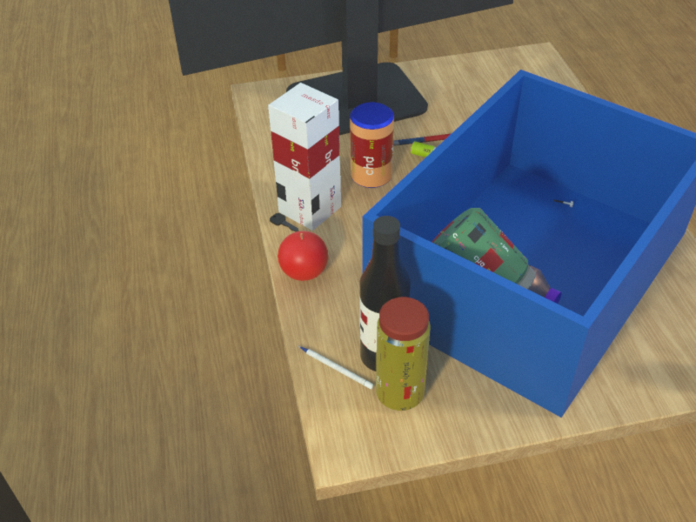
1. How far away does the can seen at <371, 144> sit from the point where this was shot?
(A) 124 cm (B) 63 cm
A
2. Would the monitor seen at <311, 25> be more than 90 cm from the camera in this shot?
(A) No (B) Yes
B
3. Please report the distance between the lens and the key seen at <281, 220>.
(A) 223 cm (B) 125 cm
B
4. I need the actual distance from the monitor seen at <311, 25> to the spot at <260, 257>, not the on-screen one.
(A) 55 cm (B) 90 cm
B
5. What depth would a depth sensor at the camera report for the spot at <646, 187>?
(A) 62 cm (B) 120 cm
B
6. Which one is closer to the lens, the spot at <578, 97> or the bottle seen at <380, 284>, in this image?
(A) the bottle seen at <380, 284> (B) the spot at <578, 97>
A
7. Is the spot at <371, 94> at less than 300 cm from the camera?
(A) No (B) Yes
B
